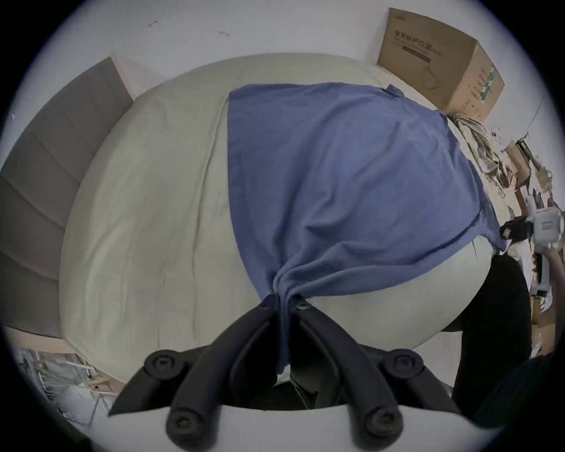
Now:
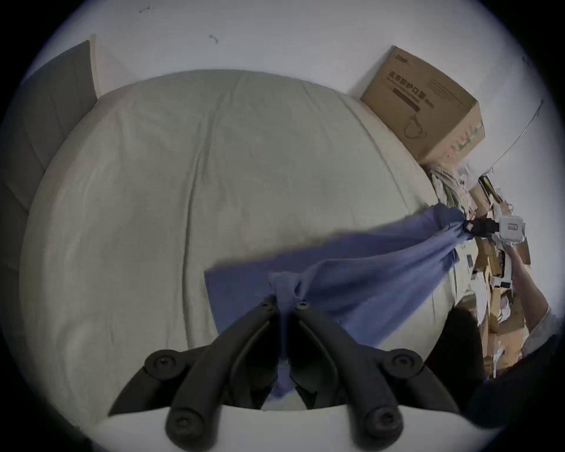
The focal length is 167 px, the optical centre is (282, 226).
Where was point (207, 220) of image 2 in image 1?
[229, 136]
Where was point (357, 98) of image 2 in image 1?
[373, 62]
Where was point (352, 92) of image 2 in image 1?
[367, 58]
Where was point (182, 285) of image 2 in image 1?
[205, 173]
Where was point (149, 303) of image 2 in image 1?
[178, 190]
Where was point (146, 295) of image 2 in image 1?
[177, 186]
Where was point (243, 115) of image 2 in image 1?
[259, 81]
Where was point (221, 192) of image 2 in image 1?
[240, 122]
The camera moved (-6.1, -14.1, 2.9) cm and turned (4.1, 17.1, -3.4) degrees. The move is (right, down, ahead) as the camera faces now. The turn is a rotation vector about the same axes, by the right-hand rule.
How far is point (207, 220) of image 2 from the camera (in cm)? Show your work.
In image 1: (229, 136)
Lens distortion: too large to triangulate
Depth by eye ≈ 20.3 cm
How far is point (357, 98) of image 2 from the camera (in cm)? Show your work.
In image 1: (373, 62)
Lens distortion: too large to triangulate
Depth by eye ≈ 84.9 cm
